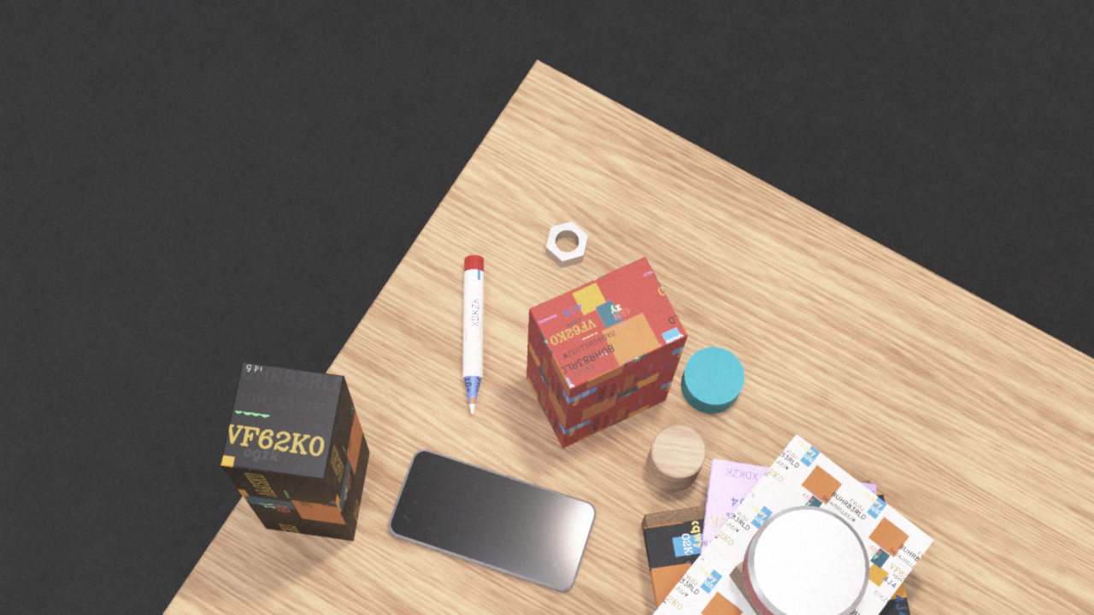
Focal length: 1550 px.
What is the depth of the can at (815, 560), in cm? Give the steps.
Real size ≈ 8.7 cm
Edge pixels: (744, 560), (868, 560)
Size in the image = 868 - 744 = 124 px
Distance = focal length * real size / size in the image = 1550 * 8.7 / 124 = 108.7 cm
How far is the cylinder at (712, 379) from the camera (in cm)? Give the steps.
Real size ≈ 5.4 cm
Edge pixels: (697, 409), (727, 350)
Size in the image = sqrt((727 - 697)^2 + (409 - 350)^2) = 66 px
Distance = focal length * real size / size in the image = 1550 * 5.4 / 66 = 126.8 cm
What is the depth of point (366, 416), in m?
1.27
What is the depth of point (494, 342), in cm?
129.0
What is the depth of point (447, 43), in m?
2.26
